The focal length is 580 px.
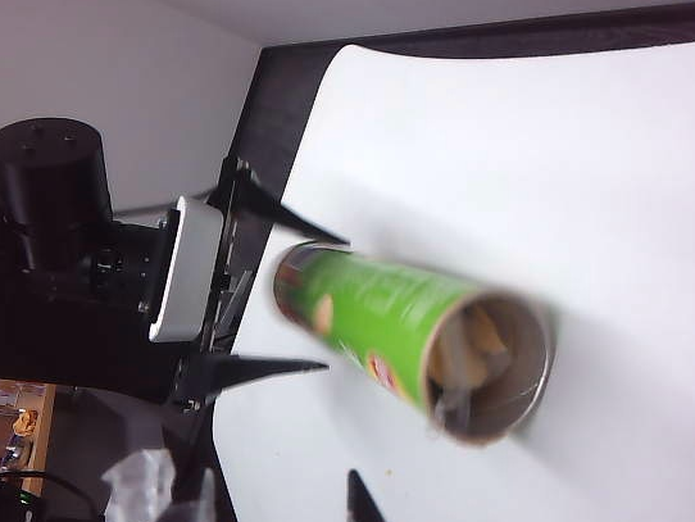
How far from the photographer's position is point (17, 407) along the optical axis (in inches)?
75.95

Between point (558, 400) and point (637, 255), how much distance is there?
7.3 centimetres

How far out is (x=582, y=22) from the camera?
1278 mm

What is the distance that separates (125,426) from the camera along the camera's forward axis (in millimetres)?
2482

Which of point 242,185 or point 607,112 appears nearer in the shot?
point 607,112

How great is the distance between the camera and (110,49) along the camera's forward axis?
273.2 cm

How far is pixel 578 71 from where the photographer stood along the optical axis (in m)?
0.313

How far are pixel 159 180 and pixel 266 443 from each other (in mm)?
2704

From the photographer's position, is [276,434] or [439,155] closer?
[439,155]

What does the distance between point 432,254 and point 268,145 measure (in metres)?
2.518

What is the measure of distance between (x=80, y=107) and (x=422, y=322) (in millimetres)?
2885

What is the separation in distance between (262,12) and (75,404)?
5.852ft

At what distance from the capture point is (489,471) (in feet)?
0.966

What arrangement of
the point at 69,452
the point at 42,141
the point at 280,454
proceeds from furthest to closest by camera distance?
the point at 69,452 → the point at 280,454 → the point at 42,141

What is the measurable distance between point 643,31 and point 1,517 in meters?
1.291

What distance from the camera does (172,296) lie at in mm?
290

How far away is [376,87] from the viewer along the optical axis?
1.745ft

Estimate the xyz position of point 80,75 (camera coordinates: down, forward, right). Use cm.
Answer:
(-86.9, 268.7, -124.8)

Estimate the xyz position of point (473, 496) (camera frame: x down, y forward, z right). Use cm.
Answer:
(11.8, 29.8, 6.3)

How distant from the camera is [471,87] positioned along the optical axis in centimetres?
39.9

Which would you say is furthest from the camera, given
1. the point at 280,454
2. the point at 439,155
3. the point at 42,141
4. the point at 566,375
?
the point at 280,454

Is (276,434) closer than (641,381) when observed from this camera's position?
No

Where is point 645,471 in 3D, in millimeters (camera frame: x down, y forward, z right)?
(80, 227, 113)
